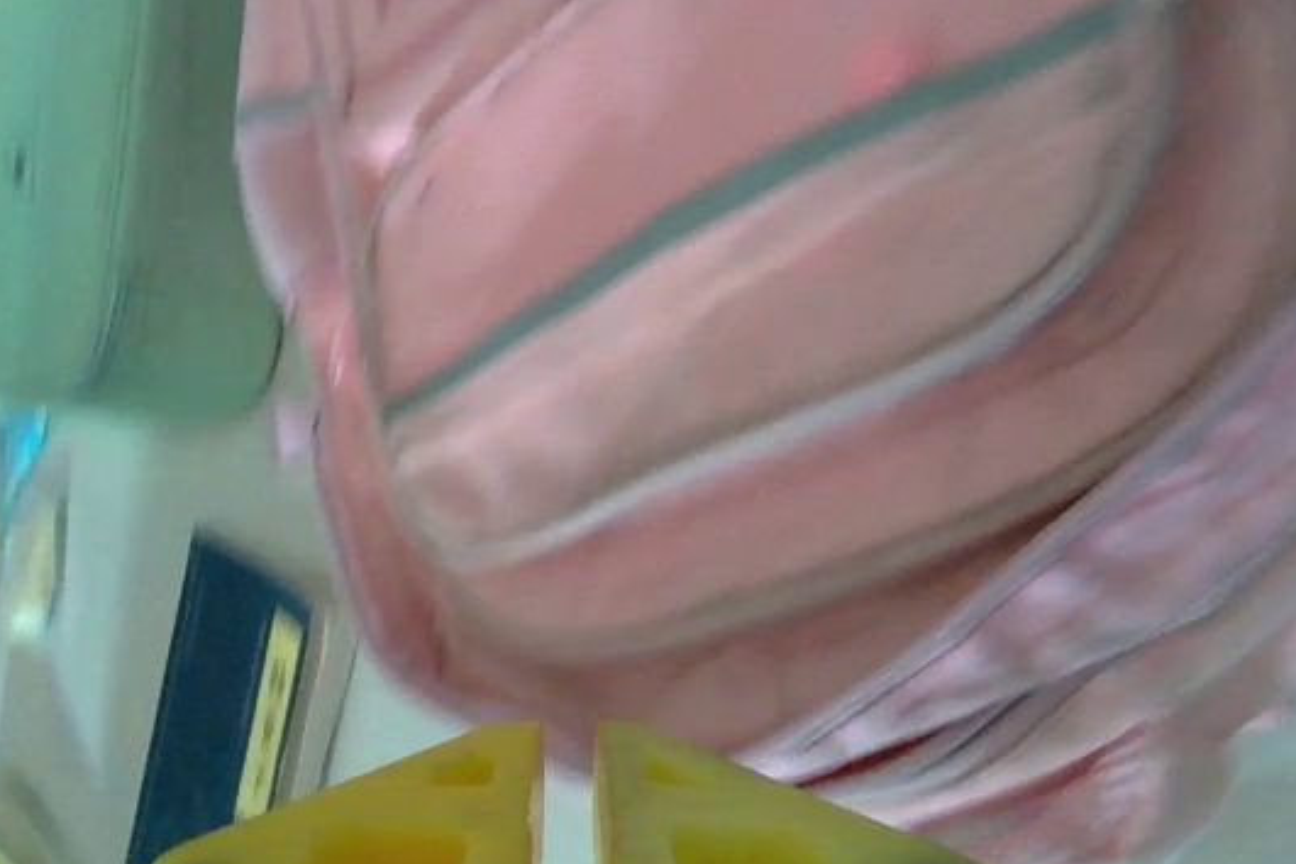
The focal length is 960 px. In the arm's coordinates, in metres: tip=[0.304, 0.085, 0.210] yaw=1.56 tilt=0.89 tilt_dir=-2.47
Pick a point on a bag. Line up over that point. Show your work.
Bag: pixel (745, 316)
Where the gripper would land: (939, 683)
Error right in the picture ≈ -0.041 m
Error up in the picture ≈ 0.082 m
Picture right, in the arm's axes = (cos(yaw), sin(yaw)) = (cos(1.56), sin(1.56)) = (0.011, 1.000)
Picture up, in the arm's axes = (-sin(yaw), cos(yaw)) = (-1.000, 0.011)
Move = error right × picture right + error up × picture up = -0.041 × (0.011, 1.000) + 0.082 × (-1.000, 0.011) = (-0.082, -0.040) m
Goal = tip + move = (0.304, 0.085) + (-0.082, -0.040) = (0.222, 0.045) m
Length of the move = √((-0.082)² + (-0.040)²) = 0.091 m
Lined up to begin with (within 0.02 m)? 0.091 ≥ 0.02, so no
